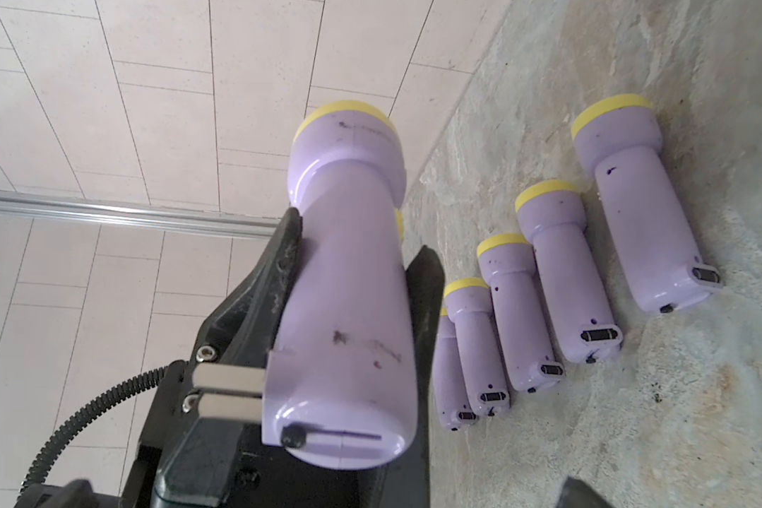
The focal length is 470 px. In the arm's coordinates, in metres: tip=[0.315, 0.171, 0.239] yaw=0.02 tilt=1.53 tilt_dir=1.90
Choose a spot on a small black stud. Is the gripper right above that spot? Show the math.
Small black stud: at (290, 435)
Where the gripper would land: right of the picture
Gap right in the picture ~ -0.021 m
Gap up in the picture ~ 0.020 m
Picture right, in the arm's axes = (cos(yaw), sin(yaw)) = (cos(0.02), sin(0.02)) = (1.000, 0.020)
Picture up, in the arm's axes = (-sin(yaw), cos(yaw)) = (-0.020, 1.000)
Move = gap right * picture right + gap up * picture up = -0.021 * (1.000, 0.020) + 0.020 * (-0.020, 1.000) = (-0.021, 0.020) m
Target = tip + move = (0.315, 0.171) + (-0.021, 0.020) = (0.294, 0.191) m
Distance to move = sqrt((-0.021)**2 + 0.020**2) = 0.029 m
Lined up (within 0.02 m)? 0.029 >= 0.02, so no
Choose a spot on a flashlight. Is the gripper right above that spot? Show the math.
Flashlight: at (348, 308)
Where the gripper would land: right of the picture
Gap right in the picture ~ -0.006 m
Gap up in the picture ~ 0.049 m
Picture right, in the arm's axes = (cos(yaw), sin(yaw)) = (cos(0.02), sin(0.02)) = (1.000, 0.020)
Picture up, in the arm's axes = (-sin(yaw), cos(yaw)) = (-0.020, 1.000)
Move = gap right * picture right + gap up * picture up = -0.006 * (1.000, 0.020) + 0.049 * (-0.020, 1.000) = (-0.007, 0.049) m
Target = tip + move = (0.315, 0.171) + (-0.007, 0.049) = (0.308, 0.220) m
Distance to move = sqrt((-0.007)**2 + 0.049**2) = 0.049 m
Lined up (within 0.02 m)? 0.049 >= 0.02, so no
